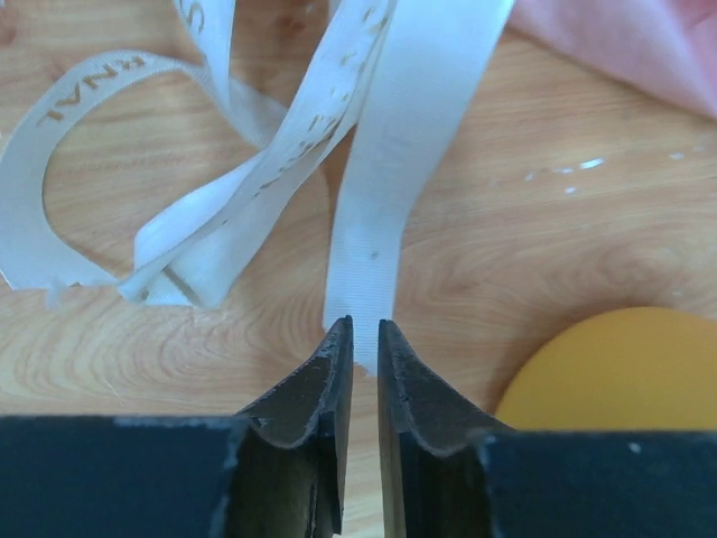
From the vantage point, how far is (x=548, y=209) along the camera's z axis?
0.605 ft

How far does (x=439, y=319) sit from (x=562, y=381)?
1.89 inches

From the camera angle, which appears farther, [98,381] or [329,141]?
[98,381]

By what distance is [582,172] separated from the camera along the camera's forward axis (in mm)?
185

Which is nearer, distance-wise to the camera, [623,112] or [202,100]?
[202,100]

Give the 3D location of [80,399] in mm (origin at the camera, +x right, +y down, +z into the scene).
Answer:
(-94, 44, 165)

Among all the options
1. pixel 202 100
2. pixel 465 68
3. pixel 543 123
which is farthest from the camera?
pixel 543 123

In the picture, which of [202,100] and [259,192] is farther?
[202,100]

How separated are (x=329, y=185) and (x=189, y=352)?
0.249 feet

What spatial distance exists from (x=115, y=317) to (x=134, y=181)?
4.6 cm

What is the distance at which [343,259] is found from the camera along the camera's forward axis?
0.17 metres

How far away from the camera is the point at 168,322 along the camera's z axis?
16.6cm

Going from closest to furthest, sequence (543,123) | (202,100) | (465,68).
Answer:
(465,68), (202,100), (543,123)

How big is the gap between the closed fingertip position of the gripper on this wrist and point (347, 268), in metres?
0.03

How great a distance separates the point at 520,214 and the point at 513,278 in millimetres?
25

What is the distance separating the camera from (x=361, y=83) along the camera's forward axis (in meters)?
0.12

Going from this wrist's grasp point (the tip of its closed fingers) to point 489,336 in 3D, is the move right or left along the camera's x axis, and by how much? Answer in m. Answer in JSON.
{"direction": "right", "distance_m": 0.049}

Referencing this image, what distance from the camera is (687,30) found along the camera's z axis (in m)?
0.14

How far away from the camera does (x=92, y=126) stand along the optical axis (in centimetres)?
15.5

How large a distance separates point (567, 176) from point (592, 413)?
0.295ft

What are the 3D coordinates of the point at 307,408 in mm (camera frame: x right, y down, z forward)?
(-9, 24, 82)

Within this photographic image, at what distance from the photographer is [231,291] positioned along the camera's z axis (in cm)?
16.9

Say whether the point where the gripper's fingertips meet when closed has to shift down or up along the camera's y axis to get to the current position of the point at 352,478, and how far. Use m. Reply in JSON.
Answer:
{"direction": "down", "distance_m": 0.061}

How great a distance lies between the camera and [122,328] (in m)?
0.16

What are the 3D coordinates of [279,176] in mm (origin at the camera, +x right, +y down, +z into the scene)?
(-21, -25, 131)

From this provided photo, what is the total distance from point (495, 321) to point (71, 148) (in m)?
0.16

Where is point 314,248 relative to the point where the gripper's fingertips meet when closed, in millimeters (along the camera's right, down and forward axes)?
(-18, -26, 22)
